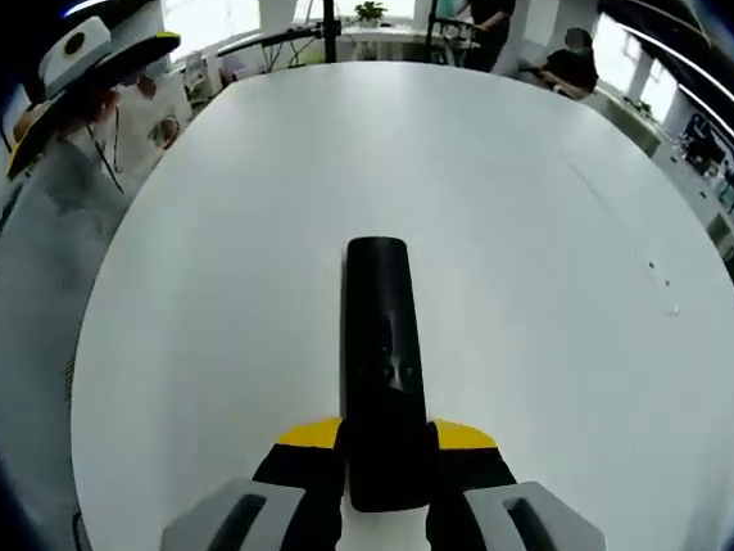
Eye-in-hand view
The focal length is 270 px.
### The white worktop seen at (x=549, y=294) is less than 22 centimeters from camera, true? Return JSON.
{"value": true}

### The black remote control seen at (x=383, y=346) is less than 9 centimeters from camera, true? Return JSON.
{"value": false}

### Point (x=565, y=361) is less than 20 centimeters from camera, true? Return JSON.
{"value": true}

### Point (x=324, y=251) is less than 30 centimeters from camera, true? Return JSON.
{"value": true}

